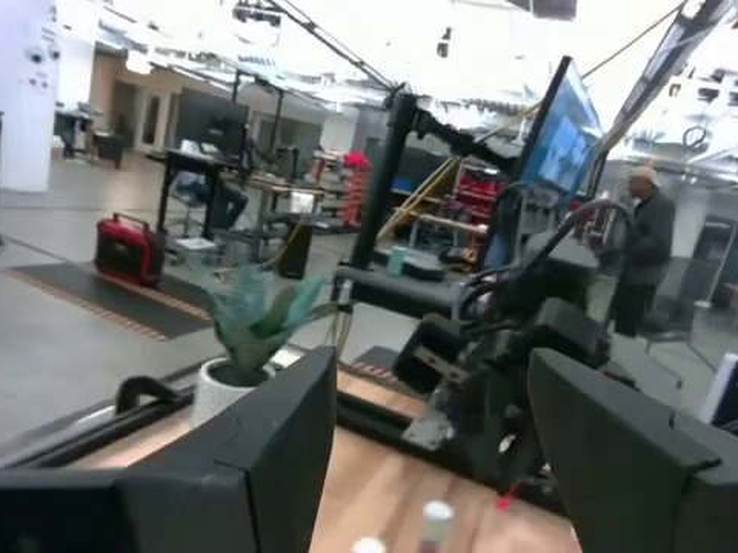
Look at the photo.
Which is at less depth: the point at x=545, y=246 or the point at x=417, y=45?
[A] the point at x=545, y=246
[B] the point at x=417, y=45
[A]
Please give distance of the point at x=417, y=45 from the point at x=545, y=246.
[A] 4.63 m
[B] 2.68 m
[C] 8.00 m
[A]
How far into the scene is the point at x=137, y=28, counting from the camera?
[A] 2.43 m
[B] 4.94 m
[B]
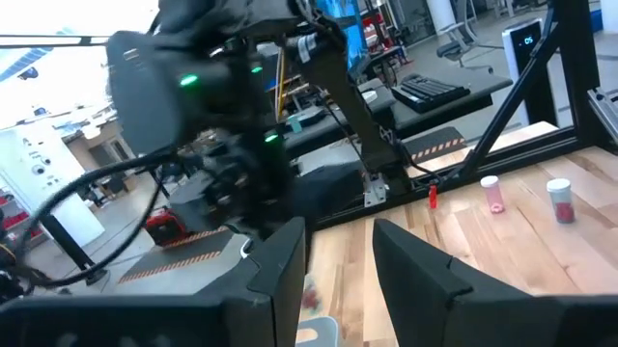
Which is at less depth: the point at x=234, y=127 or the point at x=42, y=35?
[A] the point at x=234, y=127
[B] the point at x=42, y=35
[A]
Please give distance of the point at x=517, y=137 from the point at x=314, y=150.
[A] 0.99 m
[B] 0.57 m
[B]
How far into the scene is the point at x=517, y=137, counting from the camera?
[A] 1.30 m
[B] 0.69 m
[B]
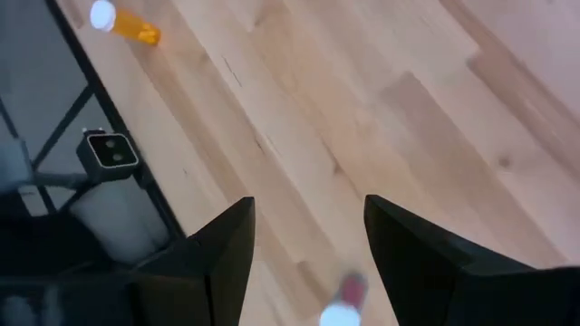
Which is at less depth: the point at x=492, y=40 or the point at x=257, y=221?
[A] the point at x=492, y=40
[B] the point at x=257, y=221
[A]
Please give distance of the point at x=226, y=221 from the point at x=232, y=248.
0.01 m
How far into the scene is the point at x=232, y=248, counting from the camera?
[A] 0.07 m
[B] 0.03 m
[C] 0.05 m
[D] 0.11 m
[A]
